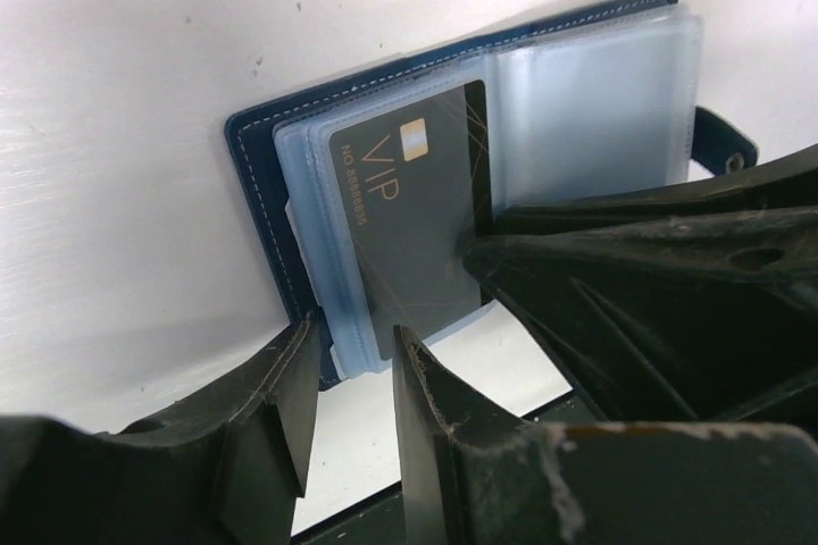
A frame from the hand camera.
Is the card holder at (464,61) less than 20 cm away from the gripper tips or not? Yes or no?
Answer: yes
Determine how far the end effector tips are from the thin credit card at (410,158). (in centimeters)
Answer: 5.5 cm
